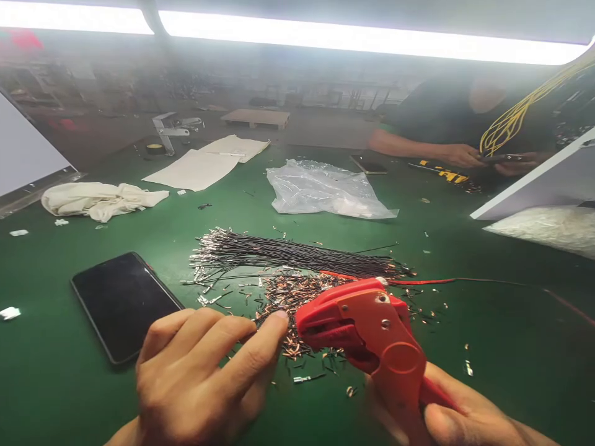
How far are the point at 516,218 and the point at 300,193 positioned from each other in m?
0.442

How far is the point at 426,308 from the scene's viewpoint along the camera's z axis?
0.923 feet

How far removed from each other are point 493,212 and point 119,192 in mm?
770

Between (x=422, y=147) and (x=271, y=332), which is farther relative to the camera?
(x=422, y=147)

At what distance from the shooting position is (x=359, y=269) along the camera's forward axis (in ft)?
1.030

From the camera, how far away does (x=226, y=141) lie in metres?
0.690

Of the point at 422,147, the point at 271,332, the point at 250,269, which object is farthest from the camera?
the point at 422,147

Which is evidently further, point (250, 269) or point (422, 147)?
point (422, 147)

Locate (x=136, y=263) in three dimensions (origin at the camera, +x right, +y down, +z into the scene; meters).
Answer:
(-0.234, 0.077, 0.269)

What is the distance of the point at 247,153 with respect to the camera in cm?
64.3

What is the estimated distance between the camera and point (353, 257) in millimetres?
329

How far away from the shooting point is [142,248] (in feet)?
0.986

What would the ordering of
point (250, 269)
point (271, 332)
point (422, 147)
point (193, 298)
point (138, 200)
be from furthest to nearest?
1. point (422, 147)
2. point (138, 200)
3. point (250, 269)
4. point (193, 298)
5. point (271, 332)

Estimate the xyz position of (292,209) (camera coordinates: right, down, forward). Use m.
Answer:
(-0.012, -0.038, 0.404)

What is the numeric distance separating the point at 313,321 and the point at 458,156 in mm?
746

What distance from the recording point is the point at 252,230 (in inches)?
14.33

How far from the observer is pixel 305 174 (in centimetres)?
42.8

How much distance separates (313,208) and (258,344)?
0.339 meters

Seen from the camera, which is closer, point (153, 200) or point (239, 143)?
point (153, 200)

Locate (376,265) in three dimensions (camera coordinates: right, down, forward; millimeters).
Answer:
(124, 89, 321)

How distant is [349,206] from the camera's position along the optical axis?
0.406 m

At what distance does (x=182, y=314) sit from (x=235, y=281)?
15.5 centimetres

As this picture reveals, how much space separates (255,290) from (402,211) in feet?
1.299
